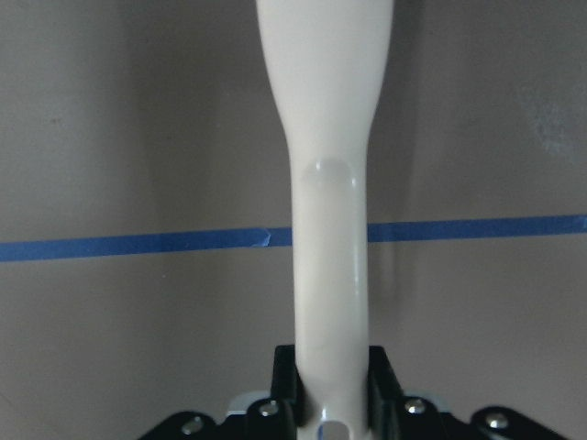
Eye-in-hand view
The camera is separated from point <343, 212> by 0.14 m.
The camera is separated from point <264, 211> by 0.20 m.
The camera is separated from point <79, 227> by 0.20 m.
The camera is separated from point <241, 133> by 0.18 m.
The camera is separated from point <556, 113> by 0.18 m.
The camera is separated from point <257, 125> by 0.18 m.
